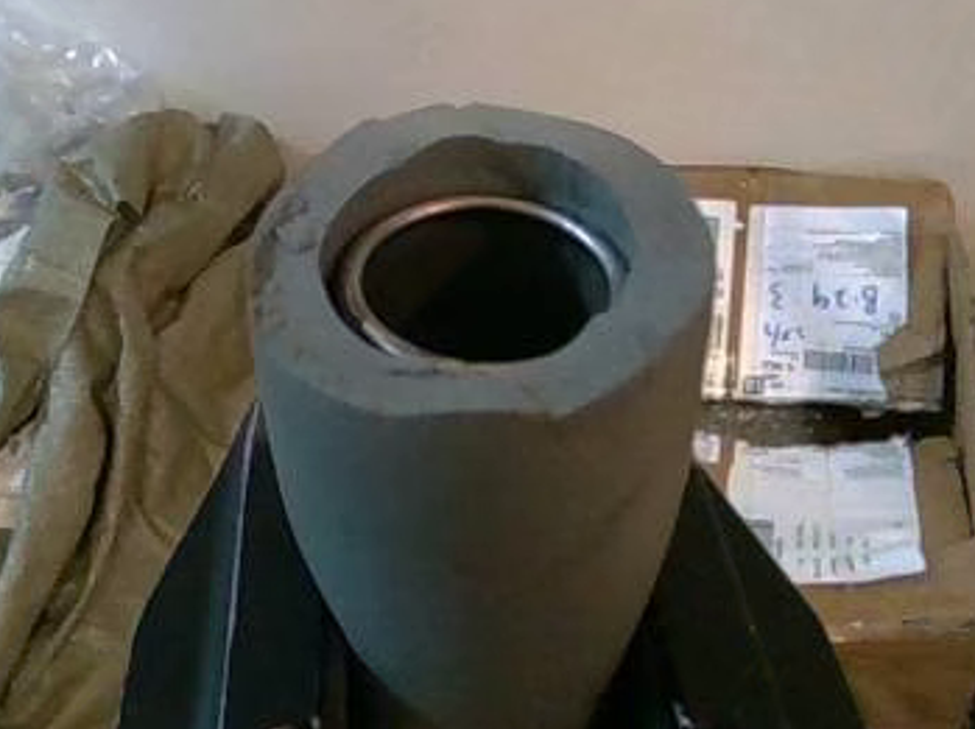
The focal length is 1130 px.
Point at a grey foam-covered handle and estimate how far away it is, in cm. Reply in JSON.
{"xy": [484, 509], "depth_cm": 5.8}
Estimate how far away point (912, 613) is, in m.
0.553
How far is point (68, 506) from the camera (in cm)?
61.5
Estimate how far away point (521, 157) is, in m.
0.070
